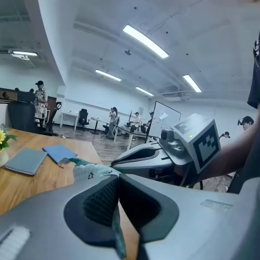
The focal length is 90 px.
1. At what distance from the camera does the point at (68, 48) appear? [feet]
The point at (68, 48) sits 7 feet from the camera.
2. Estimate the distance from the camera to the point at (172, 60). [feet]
Looking through the camera, the point at (172, 60) is about 9 feet away.
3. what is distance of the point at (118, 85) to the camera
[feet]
The estimated depth of the point at (118, 85) from the camera is 17 feet.
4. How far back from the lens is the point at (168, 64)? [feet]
The distance from the camera to the point at (168, 64) is 10 feet.
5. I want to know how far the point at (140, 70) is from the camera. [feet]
Relative to the camera, the point at (140, 70) sits at a depth of 12 feet.
